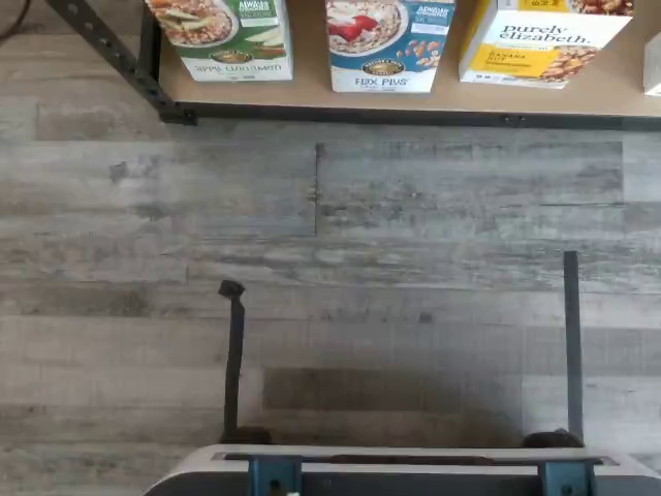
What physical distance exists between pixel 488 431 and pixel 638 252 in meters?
0.32

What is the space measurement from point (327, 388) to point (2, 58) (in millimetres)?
665

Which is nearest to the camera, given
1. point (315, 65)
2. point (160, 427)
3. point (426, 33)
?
point (426, 33)

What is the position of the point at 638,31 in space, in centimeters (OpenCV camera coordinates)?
(38.7, -29.4, 81.0)

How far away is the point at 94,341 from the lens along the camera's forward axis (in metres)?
0.87

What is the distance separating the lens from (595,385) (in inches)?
33.23

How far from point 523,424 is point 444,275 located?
22.5 cm

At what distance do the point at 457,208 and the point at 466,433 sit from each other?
1.006 ft

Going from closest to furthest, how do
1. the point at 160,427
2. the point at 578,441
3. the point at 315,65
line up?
the point at 578,441 < the point at 315,65 < the point at 160,427

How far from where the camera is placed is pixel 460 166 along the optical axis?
0.87 meters

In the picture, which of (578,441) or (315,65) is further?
(315,65)

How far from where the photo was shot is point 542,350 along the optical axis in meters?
0.85

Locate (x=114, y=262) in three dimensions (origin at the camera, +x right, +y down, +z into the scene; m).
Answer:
(-0.316, 0.005, 0.878)

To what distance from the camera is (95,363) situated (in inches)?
34.26

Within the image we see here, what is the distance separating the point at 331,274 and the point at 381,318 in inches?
3.67

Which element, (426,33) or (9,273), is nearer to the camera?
(426,33)

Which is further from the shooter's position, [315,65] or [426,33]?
[315,65]

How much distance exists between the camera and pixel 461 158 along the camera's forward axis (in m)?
0.87

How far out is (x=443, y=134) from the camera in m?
0.87

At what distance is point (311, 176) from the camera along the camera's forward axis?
2.868ft

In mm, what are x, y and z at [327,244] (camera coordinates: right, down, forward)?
(-16, -21, 867)

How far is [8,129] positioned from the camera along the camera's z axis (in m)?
0.90

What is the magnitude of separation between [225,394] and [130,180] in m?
0.33
